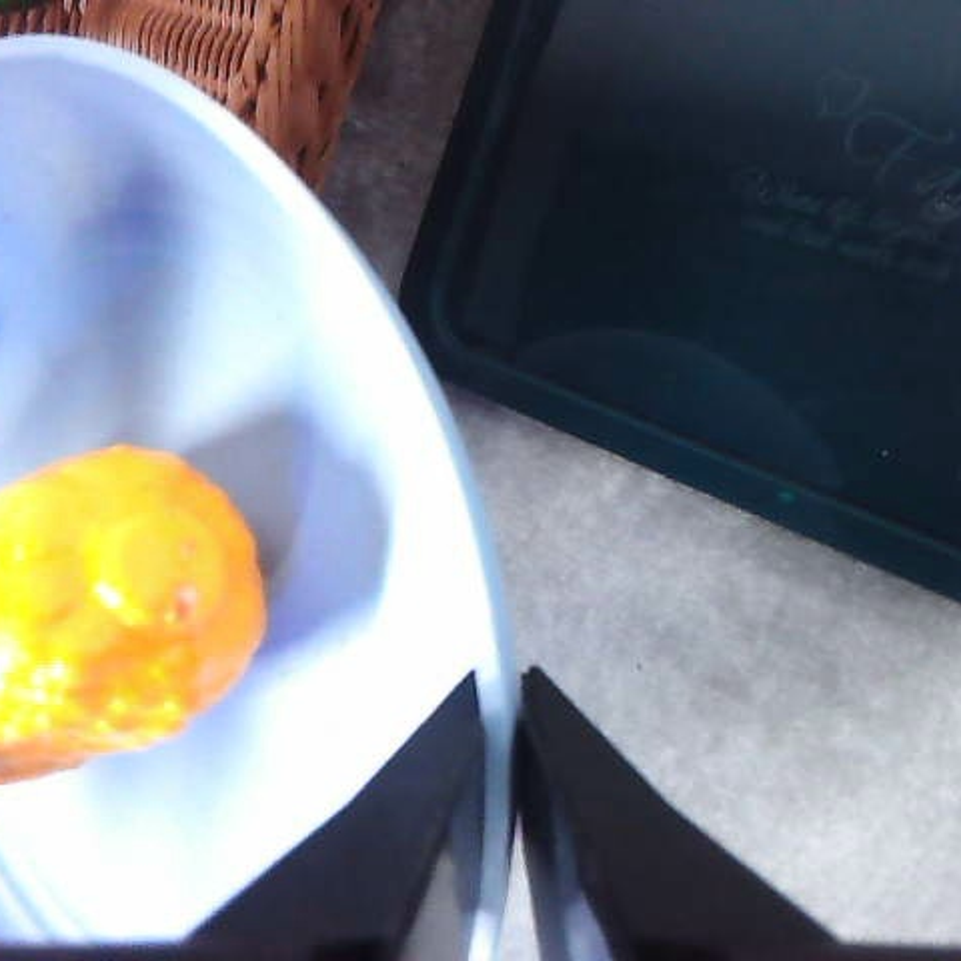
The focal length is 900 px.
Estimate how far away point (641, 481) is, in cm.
23.9
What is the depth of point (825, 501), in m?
0.21
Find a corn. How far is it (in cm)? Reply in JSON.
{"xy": [45, 621], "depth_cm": 11.3}
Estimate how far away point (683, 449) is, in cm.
23.1
